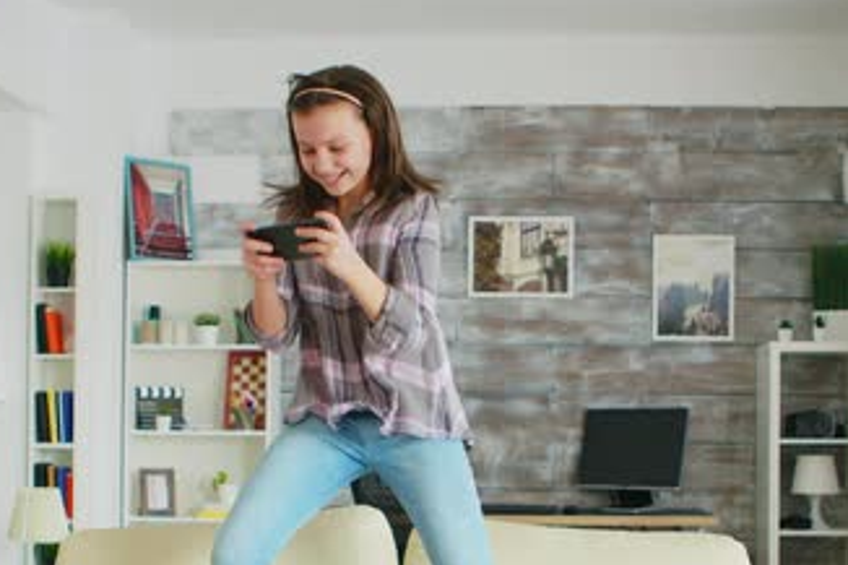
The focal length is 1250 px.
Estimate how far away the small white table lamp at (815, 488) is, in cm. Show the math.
Endpoints: (815, 454), (815, 530)
Physical size ≈ 31.9 cm
Size in pixels = 530 - 454 = 76 px
Depth = focal length × physical size / size in pixels = 1250 × 31.9 / 76 = 524.7 cm
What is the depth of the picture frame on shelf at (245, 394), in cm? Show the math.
Endpoints: (246, 349), (243, 430)
Physical size ≈ 35.7 cm
Size in pixels = √((246 - 243)² + (430 - 349)²) = 81 px
Depth = focal length × physical size / size in pixels = 1250 × 35.7 / 81 = 550.9 cm
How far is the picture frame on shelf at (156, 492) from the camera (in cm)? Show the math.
Endpoints: (156, 467), (156, 516)
Physical size ≈ 21.8 cm
Size in pixels = 516 - 467 = 49 px
Depth = focal length × physical size / size in pixels = 1250 × 21.8 / 49 = 556.1 cm
